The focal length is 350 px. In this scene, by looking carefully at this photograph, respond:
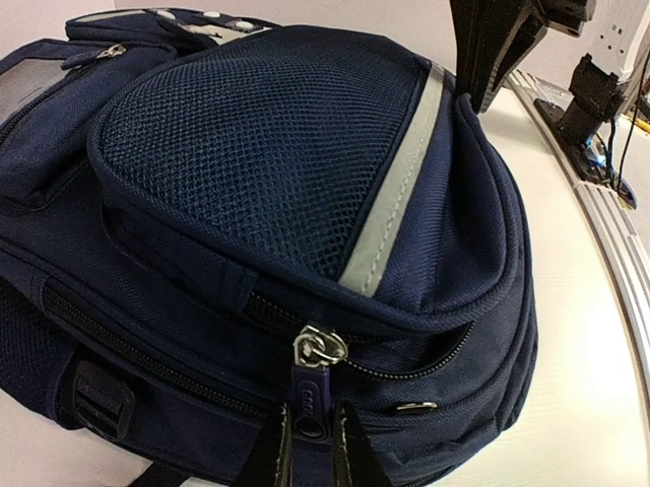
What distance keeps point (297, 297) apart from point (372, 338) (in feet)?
0.075

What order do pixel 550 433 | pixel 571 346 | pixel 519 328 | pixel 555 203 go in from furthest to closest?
pixel 555 203
pixel 571 346
pixel 550 433
pixel 519 328

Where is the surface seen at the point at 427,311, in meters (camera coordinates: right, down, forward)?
(0.028, 0.019, 0.083)

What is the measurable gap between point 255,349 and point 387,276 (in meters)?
0.051

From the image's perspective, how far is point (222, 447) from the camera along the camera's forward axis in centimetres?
13.2

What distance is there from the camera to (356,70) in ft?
0.513

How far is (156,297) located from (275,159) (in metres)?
0.062

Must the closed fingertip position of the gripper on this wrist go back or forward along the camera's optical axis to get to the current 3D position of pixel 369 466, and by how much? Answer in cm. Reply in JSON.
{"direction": "back", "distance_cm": 3.4}

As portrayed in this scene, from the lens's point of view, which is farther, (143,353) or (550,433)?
(550,433)

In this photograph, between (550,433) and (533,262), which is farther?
(533,262)

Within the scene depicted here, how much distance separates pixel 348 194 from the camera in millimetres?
95

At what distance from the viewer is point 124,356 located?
0.110m

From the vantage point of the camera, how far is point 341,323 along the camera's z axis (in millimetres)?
82

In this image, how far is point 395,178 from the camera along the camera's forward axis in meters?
0.103

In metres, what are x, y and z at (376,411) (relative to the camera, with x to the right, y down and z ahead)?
(0.018, 0.052, 0.094)

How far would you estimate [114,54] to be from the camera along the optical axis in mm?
156

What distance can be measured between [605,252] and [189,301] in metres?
0.462

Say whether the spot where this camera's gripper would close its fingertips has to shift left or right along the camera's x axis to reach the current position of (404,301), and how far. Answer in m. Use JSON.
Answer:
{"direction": "right", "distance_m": 0.021}

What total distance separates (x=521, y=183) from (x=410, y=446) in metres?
0.383

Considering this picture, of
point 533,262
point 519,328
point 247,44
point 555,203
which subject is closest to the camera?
point 519,328

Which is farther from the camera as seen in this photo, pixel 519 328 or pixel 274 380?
pixel 519 328

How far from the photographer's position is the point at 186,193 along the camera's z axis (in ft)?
0.297

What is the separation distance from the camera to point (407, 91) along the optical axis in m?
0.153

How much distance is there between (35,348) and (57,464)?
0.401ft

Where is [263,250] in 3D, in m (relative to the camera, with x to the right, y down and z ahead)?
(-0.013, 0.003, 0.082)

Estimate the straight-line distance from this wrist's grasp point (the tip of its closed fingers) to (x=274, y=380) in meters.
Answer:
0.019

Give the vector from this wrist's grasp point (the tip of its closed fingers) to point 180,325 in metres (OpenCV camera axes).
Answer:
(-0.046, -0.022, 0.014)
